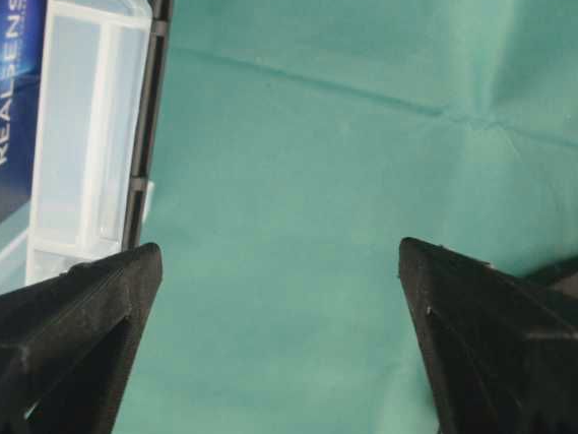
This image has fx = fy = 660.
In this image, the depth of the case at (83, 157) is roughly 189 mm.
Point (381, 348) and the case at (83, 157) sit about 255 mm from each other.
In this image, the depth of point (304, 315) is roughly 389 mm.
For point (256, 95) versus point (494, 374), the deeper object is point (256, 95).
